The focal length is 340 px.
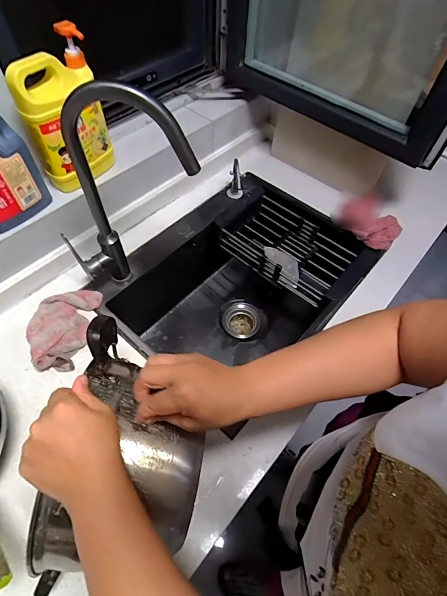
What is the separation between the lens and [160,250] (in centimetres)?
80.4

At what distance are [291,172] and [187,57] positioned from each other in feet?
1.286

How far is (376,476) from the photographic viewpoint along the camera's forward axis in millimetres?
259

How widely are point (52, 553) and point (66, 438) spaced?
0.151 metres

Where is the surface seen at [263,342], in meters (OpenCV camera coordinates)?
(0.105, 0.118, 0.903)

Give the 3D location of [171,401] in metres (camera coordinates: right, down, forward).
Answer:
(-0.049, 0.097, 0.319)

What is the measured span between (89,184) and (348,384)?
479mm

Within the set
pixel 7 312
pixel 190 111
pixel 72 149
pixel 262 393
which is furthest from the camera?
pixel 190 111

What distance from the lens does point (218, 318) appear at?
3.026ft

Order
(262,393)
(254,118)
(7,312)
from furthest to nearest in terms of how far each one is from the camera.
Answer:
(254,118)
(7,312)
(262,393)

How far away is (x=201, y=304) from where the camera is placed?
0.944 meters

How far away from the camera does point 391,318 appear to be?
38.2 centimetres

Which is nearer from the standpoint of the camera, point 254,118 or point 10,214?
point 10,214

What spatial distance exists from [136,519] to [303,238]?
780 millimetres

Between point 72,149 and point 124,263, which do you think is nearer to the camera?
point 72,149

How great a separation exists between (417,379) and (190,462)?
27.2 cm

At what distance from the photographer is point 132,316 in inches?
36.44

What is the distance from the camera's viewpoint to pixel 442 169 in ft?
3.052

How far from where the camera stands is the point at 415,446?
24.9 cm

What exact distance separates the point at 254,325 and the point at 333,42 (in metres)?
0.759

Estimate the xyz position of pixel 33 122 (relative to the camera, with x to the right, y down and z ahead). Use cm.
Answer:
(-32.1, -29.7, 57.5)

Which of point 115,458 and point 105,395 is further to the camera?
point 105,395

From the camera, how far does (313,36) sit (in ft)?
2.771
